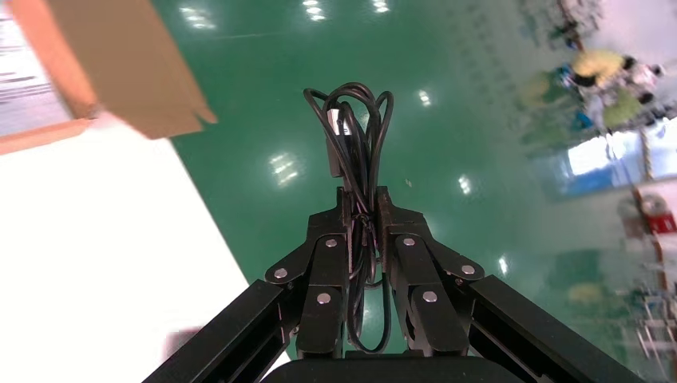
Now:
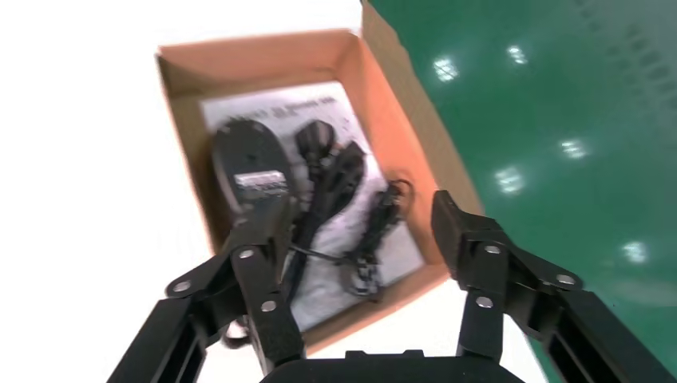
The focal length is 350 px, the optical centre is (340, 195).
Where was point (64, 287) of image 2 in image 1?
out of view
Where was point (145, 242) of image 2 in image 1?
out of view
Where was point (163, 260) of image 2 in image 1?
out of view
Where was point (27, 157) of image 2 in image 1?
out of view
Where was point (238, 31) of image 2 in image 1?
out of view
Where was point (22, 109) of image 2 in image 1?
out of view
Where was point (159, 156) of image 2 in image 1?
out of view
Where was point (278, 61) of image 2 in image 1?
out of view
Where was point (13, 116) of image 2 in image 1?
out of view
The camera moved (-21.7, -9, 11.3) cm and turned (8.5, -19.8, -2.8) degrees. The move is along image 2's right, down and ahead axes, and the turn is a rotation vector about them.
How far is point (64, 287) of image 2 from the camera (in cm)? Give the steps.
Match in image 1: out of view, so can't triangulate
Depth ≈ 22.7 cm
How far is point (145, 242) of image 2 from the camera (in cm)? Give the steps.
Match in image 1: out of view, so can't triangulate
Depth ≈ 25.5 cm
